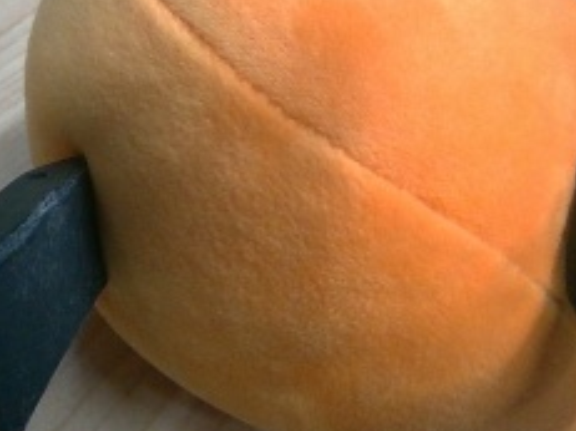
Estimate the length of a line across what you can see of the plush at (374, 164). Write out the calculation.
Actual span ≈ 9.1 cm
Edges: (26, 96), (567, 202)
Apparent span = √((567 − 26)² + (202 − 96)²) = 551 px
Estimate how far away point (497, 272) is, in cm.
8.0
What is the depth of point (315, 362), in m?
0.08
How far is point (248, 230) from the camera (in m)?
0.08
